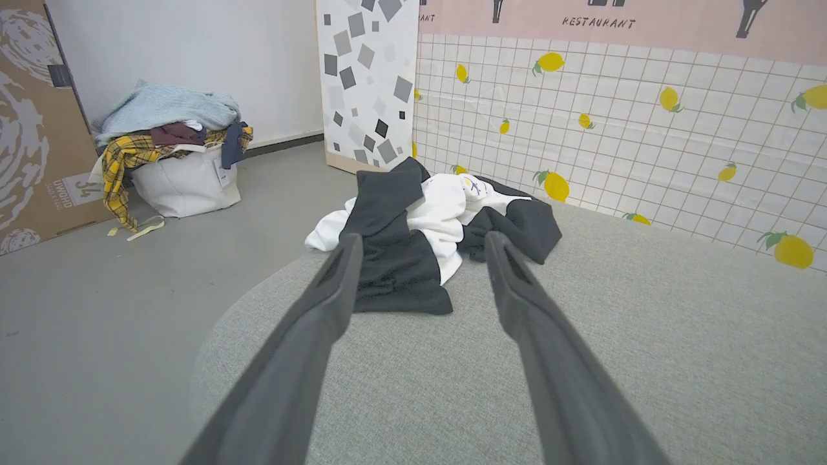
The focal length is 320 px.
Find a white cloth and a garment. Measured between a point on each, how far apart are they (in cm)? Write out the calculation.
White cloth: at (457, 194), depth ≈ 35.7 cm
Garment: at (159, 105), depth ≈ 100.2 cm
Difference across the image ≈ 94.3 cm
Depth difference = 100.2 − 35.7 = 64.5 cm
Straight-line distance = √(difference across the image² + depth difference²) = √(94.3² + 64.5²) = 114.2 cm
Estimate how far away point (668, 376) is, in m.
0.236
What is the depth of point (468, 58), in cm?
102.3
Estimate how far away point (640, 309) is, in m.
0.296
